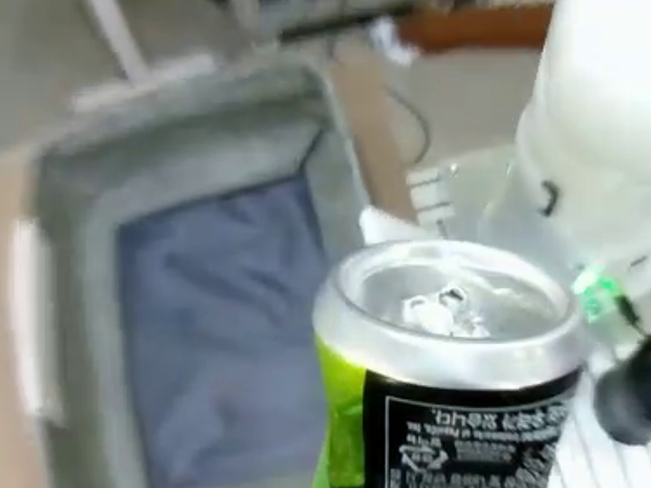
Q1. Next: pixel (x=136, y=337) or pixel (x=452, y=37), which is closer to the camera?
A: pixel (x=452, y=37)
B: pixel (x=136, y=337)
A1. B

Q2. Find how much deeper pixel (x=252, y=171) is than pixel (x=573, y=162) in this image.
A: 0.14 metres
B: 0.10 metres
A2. B

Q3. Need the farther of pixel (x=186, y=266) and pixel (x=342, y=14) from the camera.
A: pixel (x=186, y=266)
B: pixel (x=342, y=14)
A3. B

